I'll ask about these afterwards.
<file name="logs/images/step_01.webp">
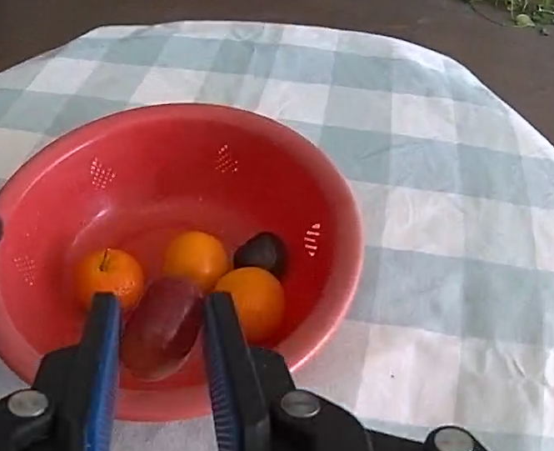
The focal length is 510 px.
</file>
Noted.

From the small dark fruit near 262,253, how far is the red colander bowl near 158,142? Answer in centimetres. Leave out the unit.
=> 9.9
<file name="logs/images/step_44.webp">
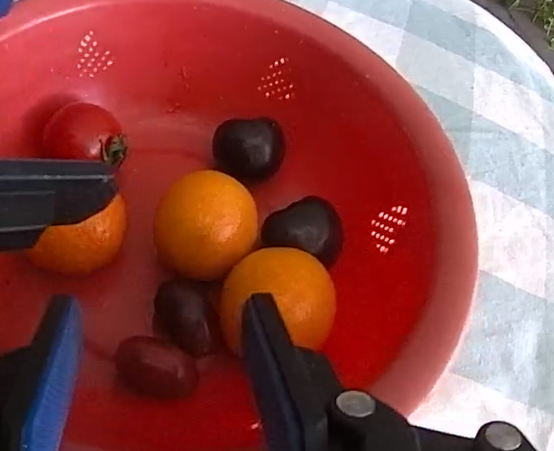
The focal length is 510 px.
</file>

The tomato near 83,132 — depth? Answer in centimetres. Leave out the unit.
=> 17.8
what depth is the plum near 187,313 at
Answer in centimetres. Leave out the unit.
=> 16.0
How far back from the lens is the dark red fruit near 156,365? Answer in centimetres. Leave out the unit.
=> 14.9
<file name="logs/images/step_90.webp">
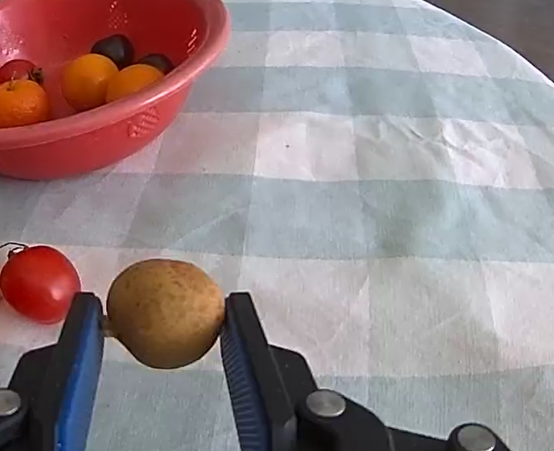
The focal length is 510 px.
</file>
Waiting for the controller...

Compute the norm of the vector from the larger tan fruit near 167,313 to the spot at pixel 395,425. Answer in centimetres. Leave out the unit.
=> 10.3
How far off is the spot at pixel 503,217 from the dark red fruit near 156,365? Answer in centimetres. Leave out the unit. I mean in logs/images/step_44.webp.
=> 18.0
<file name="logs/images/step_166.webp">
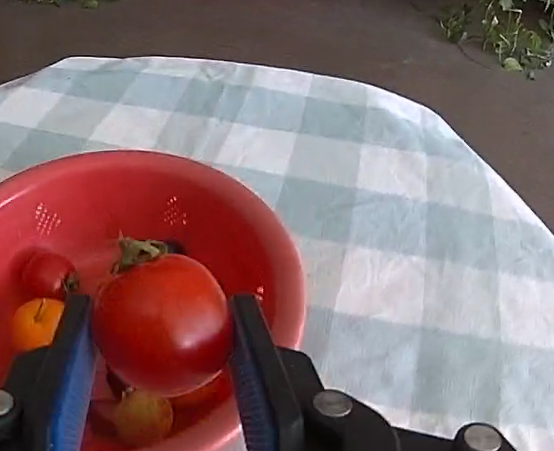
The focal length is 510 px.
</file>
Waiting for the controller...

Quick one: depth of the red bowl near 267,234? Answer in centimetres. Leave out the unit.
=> 25.4
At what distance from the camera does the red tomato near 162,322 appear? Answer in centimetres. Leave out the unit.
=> 10.2
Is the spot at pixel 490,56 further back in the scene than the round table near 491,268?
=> yes
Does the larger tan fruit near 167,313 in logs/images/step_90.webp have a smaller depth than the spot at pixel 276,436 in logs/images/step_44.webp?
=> no
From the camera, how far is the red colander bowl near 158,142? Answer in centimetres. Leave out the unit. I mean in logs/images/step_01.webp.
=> 30.6
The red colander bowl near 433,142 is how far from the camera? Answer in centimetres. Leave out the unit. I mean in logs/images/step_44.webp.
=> 17.0
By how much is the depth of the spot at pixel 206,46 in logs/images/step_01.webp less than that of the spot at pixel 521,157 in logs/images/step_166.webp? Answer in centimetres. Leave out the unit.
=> 77.5
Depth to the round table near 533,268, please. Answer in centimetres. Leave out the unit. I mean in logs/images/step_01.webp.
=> 29.2
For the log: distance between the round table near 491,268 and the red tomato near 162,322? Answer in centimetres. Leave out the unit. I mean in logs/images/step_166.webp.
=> 27.4
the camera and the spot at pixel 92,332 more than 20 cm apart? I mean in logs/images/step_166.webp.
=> no
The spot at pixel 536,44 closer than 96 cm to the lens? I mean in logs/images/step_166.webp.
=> no
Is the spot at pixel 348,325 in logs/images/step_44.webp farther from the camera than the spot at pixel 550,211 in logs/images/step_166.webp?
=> no
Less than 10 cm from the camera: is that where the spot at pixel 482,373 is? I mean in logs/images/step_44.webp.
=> no
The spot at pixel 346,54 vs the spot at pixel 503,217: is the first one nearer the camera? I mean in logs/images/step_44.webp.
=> yes
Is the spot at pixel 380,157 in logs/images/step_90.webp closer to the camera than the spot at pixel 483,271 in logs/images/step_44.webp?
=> no
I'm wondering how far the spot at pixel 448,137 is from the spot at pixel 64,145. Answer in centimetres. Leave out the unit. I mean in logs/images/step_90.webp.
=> 20.2
